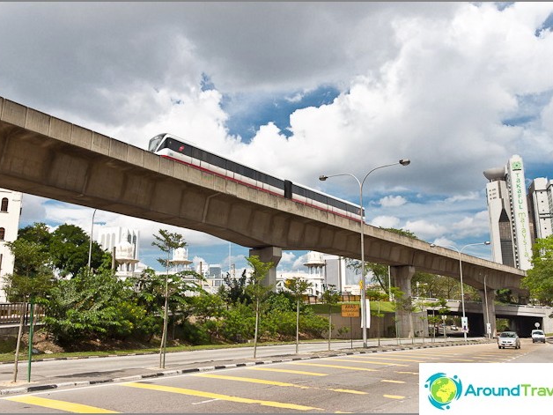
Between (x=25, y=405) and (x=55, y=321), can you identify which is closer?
(x=25, y=405)

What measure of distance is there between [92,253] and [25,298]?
197 ft

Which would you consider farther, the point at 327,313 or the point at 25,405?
the point at 327,313

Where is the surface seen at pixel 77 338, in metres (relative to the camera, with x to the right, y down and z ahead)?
(-11.11, 7.31, 26.58)

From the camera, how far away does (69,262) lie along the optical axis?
228 ft

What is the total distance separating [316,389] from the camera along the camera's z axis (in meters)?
12.2

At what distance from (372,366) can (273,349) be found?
13472 millimetres

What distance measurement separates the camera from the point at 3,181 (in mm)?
21499

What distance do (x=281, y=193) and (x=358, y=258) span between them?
1023 centimetres

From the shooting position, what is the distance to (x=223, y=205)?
3193 centimetres

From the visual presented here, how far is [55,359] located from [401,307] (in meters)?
33.8

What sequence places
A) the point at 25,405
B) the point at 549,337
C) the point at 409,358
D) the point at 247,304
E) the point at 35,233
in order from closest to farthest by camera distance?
the point at 25,405, the point at 35,233, the point at 409,358, the point at 247,304, the point at 549,337

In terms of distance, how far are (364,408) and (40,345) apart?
21.0 metres

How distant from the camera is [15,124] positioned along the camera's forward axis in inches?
770

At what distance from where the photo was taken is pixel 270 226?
35997 millimetres

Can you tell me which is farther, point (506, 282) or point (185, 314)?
point (506, 282)

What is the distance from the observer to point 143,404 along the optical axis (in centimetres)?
1006

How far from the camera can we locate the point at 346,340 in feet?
150

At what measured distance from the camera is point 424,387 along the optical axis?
25.0 ft

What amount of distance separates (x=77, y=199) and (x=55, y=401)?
15452 mm

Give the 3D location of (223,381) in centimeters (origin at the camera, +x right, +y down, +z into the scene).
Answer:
(-153, 500, 1373)

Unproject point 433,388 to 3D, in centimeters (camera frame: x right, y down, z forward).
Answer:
(247, 284, 757)

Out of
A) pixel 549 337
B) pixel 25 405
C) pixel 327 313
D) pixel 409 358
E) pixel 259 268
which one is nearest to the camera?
pixel 25 405
